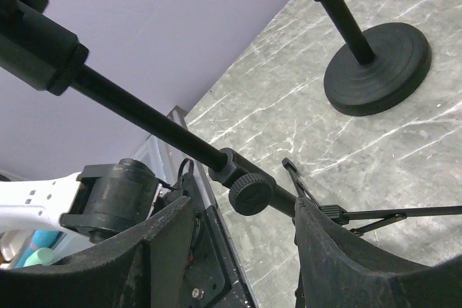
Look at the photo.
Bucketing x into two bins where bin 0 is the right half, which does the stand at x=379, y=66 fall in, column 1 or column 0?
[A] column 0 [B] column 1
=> [A]
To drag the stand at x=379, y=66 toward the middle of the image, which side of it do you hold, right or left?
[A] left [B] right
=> [A]
